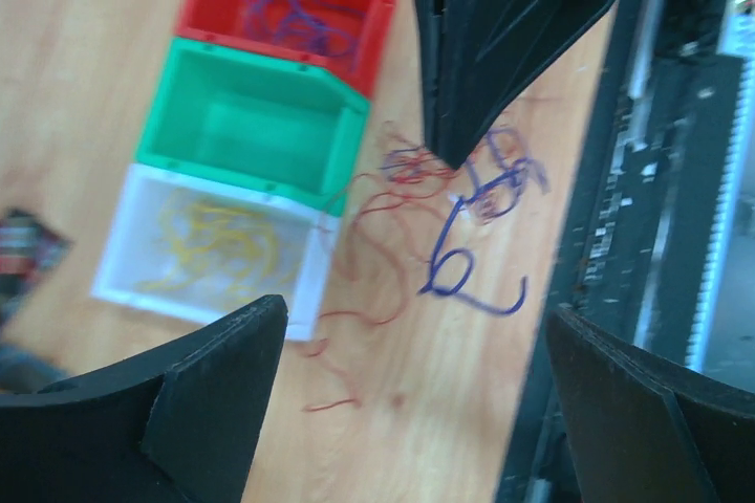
Compared with the jaws, is the green bin seen at 173,116 on the left or the right? left
Point to a red bin, then give the depth in millimetres. 378,47, 455 mm
